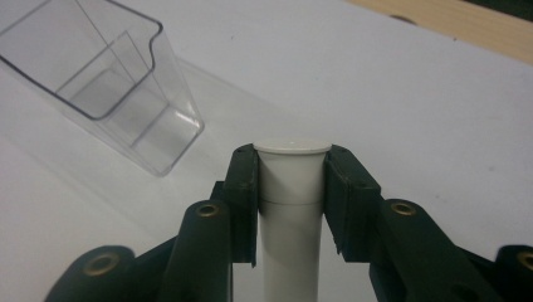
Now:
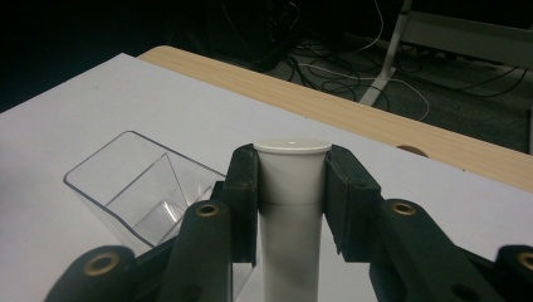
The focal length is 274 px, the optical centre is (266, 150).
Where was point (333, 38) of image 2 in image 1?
out of view
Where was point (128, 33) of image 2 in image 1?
out of view
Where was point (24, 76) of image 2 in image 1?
out of view
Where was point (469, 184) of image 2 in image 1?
[456, 54]
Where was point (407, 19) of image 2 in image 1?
out of view
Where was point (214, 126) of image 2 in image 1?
out of view
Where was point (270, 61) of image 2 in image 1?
out of view
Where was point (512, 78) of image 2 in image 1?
out of view
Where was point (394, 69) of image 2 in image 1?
out of view
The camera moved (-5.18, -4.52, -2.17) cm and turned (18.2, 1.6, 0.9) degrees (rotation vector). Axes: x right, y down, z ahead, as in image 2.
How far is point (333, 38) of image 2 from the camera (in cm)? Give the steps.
In image 1: out of view, so can't triangulate
Depth ≈ 154.1 cm
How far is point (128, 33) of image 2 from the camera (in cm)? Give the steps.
In image 1: out of view, so can't triangulate
Depth ≈ 112.2 cm
